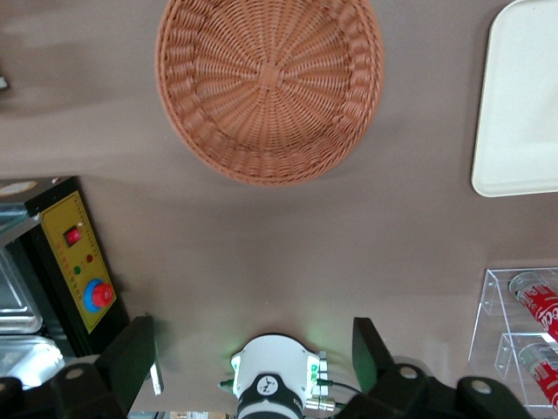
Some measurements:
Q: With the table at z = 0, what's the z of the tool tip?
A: Approximately 393 millimeters
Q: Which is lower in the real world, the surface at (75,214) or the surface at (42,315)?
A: The surface at (75,214)
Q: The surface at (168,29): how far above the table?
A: Approximately 53 millimeters
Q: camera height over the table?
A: Approximately 515 millimeters
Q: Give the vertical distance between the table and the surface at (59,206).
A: Approximately 61 millimeters
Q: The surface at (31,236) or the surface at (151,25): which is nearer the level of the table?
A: The surface at (151,25)
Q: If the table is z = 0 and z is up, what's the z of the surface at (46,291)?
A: Approximately 130 millimeters
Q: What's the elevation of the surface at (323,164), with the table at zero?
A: Approximately 55 millimeters
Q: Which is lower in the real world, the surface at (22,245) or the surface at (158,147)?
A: The surface at (158,147)
